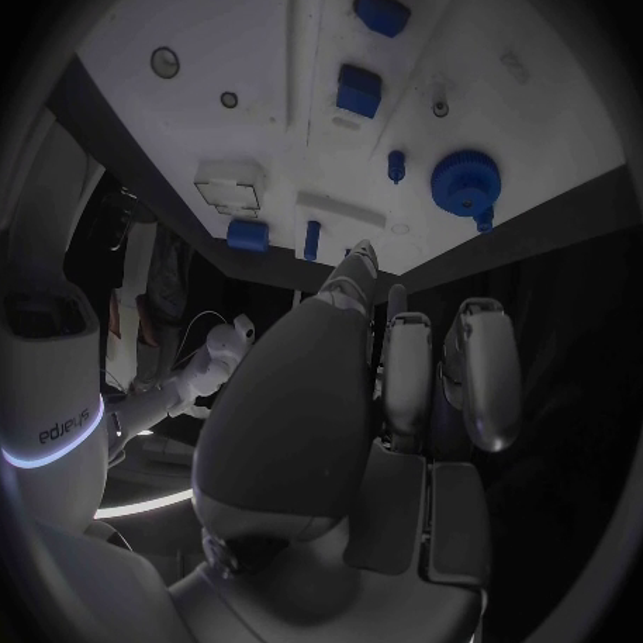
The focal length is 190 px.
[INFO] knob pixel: (467,183)
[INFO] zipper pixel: no zipper in view
